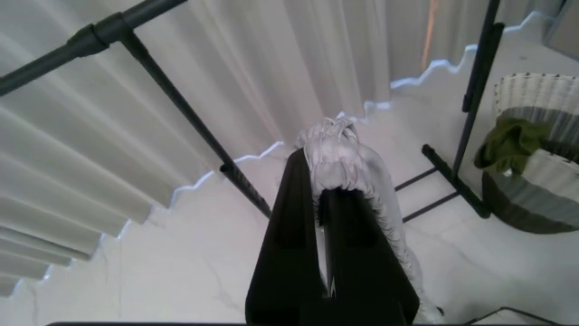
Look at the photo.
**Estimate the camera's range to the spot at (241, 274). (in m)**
Close to 1.341 metres.

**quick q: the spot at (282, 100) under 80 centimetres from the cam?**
No

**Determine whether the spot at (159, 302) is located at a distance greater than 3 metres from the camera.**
No

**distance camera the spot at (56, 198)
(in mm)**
About 1352 millimetres.

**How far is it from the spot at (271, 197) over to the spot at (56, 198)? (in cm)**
Around 101.1 centimetres.

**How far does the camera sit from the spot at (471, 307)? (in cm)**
About 102.3 centimetres from the camera.

